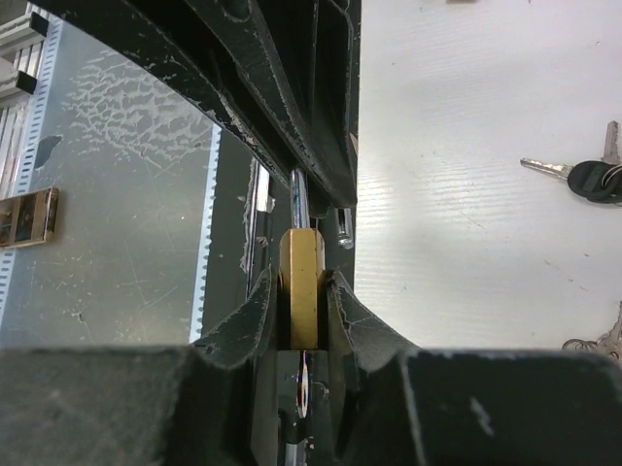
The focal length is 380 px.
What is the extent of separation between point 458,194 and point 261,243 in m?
0.186

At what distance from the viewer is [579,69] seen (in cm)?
29.0

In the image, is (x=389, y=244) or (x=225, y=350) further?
(x=389, y=244)

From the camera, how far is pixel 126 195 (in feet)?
1.531

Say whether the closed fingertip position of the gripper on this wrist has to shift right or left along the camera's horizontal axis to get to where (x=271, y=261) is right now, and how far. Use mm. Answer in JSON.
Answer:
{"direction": "left", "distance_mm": 36}

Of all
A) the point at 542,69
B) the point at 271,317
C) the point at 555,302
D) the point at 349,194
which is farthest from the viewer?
the point at 542,69

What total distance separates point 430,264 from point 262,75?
23.2cm

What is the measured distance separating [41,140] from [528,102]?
64.6cm

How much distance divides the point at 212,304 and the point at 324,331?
28.9cm

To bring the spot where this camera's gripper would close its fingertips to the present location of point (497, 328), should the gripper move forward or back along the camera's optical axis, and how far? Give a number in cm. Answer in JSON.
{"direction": "forward", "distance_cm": 13.0}

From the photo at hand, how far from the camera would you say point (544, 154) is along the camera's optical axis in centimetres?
28.9

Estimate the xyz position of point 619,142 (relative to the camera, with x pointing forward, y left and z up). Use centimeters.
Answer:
(27.0, -22.2, 6.6)

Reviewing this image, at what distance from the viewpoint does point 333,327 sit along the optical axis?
3.75 inches

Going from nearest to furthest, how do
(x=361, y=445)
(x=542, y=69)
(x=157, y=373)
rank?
(x=157, y=373) < (x=361, y=445) < (x=542, y=69)

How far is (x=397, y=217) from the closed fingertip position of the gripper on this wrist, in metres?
0.196

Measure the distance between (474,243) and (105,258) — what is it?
0.414 meters

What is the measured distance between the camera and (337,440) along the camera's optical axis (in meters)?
0.076

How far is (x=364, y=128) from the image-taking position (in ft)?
1.171

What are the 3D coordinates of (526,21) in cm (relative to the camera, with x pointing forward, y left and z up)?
(31.4, -18.0, 17.8)

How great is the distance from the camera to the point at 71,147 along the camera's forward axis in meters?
0.535

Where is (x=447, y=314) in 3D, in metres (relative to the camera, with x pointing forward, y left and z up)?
(0.295, -0.107, -0.062)

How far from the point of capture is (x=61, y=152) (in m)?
0.543

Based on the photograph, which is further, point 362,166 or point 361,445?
point 362,166

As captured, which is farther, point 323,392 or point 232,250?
point 232,250

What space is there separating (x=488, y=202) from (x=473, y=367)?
29.6 centimetres

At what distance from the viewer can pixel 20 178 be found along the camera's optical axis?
574 millimetres

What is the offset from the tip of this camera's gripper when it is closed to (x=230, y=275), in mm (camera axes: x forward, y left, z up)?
(231, 78, -24)
